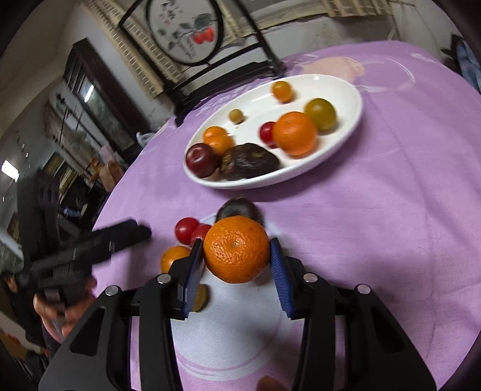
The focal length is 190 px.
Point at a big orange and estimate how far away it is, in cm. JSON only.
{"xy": [236, 243], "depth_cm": 10.6}
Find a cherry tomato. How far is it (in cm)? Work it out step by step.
Location: (186, 226)
Edge pixels: (179, 241), (191, 217)
Size in pixels = √((191 − 179)² + (241 − 217)²) = 27 px
Real size ≈ 2.8 cm
Depth = focal length × real size ÷ size in pixels = 190 × 2.8 ÷ 27 = 19.7 cm
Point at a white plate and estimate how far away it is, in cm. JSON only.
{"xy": [259, 107], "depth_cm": 30.5}
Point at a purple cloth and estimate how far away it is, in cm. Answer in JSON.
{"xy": [388, 215], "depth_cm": 10.5}
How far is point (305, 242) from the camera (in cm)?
13.4
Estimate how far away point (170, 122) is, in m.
0.585
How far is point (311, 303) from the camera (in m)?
0.061
